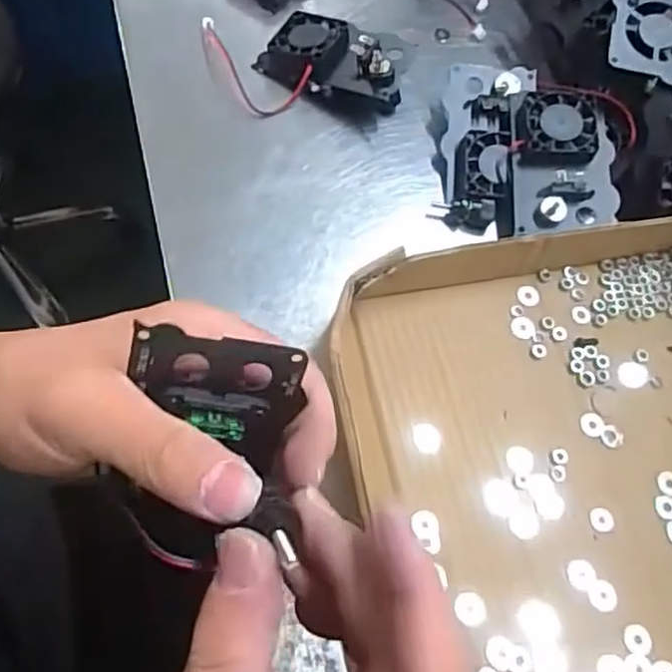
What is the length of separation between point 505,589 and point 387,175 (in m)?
0.23

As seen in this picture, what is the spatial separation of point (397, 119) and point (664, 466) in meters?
0.24

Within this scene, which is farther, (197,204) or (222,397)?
(197,204)

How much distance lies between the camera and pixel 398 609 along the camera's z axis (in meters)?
0.17

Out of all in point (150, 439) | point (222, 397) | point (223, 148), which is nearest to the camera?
point (150, 439)

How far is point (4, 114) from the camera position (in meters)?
1.19

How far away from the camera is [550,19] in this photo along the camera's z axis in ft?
1.39

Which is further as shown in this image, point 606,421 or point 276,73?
point 276,73

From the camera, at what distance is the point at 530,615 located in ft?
1.02

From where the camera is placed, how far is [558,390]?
1.174 feet

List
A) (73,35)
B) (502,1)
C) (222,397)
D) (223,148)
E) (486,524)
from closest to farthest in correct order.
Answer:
(222,397), (486,524), (223,148), (502,1), (73,35)

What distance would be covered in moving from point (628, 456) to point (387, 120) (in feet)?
0.77

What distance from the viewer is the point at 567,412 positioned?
0.35m

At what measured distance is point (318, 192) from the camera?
39.2 centimetres

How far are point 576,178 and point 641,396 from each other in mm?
120

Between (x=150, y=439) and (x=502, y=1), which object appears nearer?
(x=150, y=439)

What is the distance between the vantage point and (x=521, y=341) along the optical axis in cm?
36.6

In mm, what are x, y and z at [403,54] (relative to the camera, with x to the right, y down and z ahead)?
(41, -174, 415)

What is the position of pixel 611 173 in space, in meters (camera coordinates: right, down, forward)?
(0.158, -0.093, 0.392)

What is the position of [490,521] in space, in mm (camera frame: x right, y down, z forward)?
(71, 85, 322)

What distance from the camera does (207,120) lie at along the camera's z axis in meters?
0.41

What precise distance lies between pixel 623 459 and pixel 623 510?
0.084 feet

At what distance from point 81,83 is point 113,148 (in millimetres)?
123
